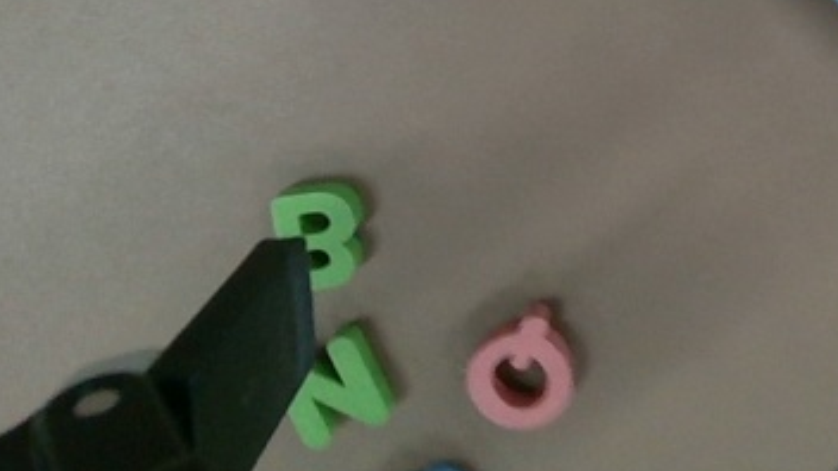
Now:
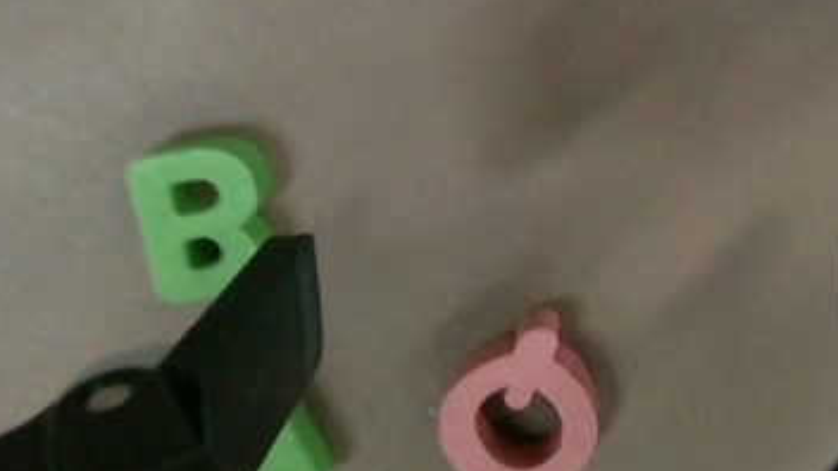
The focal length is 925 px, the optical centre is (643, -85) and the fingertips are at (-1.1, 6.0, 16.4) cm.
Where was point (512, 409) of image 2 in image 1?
[516, 370]
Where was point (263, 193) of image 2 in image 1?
[357, 222]
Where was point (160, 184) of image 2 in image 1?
[292, 214]
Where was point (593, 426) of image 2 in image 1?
[570, 384]
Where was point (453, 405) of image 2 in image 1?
[477, 366]
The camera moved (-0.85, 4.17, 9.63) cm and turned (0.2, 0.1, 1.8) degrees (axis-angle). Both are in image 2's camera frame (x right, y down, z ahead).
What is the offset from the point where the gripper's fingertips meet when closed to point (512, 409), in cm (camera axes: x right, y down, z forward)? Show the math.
Same point in image 1: (516, 370)
Lens distortion: small
With the camera's turn undone = (516, 370) rotated by (-0.2, -0.1, -1.8) degrees = (529, 378)
Disparity in y = 378 − 409 = -31 px
Pixels from centre = 378 − (-85) = 463 px
Depth = (focal length × move down − pixels from centre × move ahead) / disparity = (925 × 4.17 − 463 × 9.63) / (-31) = (3857.25 − 4458.69) / (-31) = -601.44 / (-31) = 19.4 cm
Right of the camera = (x − centre x) × depth / focal length = (512 − 643) × 19.4 / 925 = -2.7 cm
Down from the camera = (y − centre y) × depth / focal length = (409 − (-85)) × 19.4 / 925 = 10.4 cm
From the fingertips = (right, down, depth) − fingertips = (-2.7, 10.4, 19.4) − (-1.1, 6.0, 16.4) = (-1.6, 4.4, 3.0) cm
Between the fingers? no
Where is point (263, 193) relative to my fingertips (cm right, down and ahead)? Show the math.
Same point in image 1: (357, 222)
Lens distortion: small
With the camera's turn undone = (357, 222) rotated by (-0.2, -0.1, -1.8) degrees = (365, 235)
Disparity in x = 365 − 263 = 102 px
Pixels from centre = 365 − 643 = -278 px
Depth = (focal length × move right − pixels from centre × move ahead) / disparity = (925 × (-0.85) − (-278) × 9.63) / 102 = (-786.25 − (-2677.14)) / 102 = 1890.89 / 102 = 18.5 cm
Right of the camera = (x − centre x) × depth / focal length = (263 − 643) × 18.5 / 925 = -7.6 cm
Down from the camera = (y − centre y) × depth / focal length = (193 − (-85)) × 18.5 / 925 = 5.6 cm
From the fingertips = (right, down, depth) − fingertips = (-7.6, 5.6, 18.5) − (-1.1, 6.0, 16.4) = (-6.5, -0.4, 2.1) cm
Between the fingers? no
